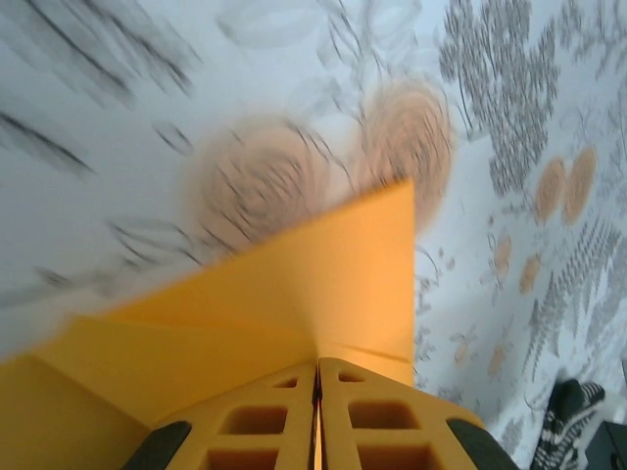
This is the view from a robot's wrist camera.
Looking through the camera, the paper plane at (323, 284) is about 3.5 inches away.
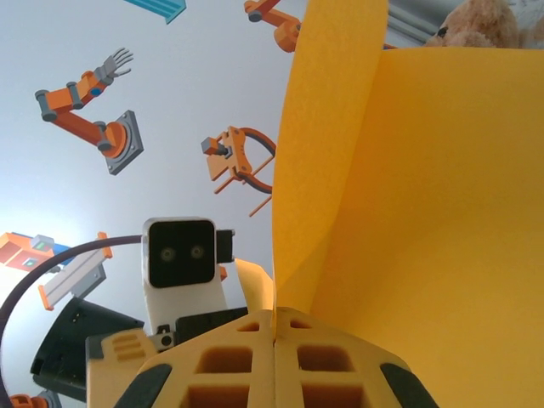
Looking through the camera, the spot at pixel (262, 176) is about 26.3 inches away.
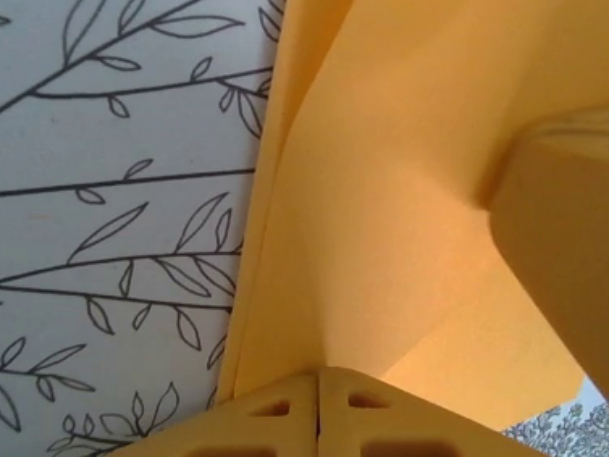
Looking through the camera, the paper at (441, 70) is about 3.0 inches away.
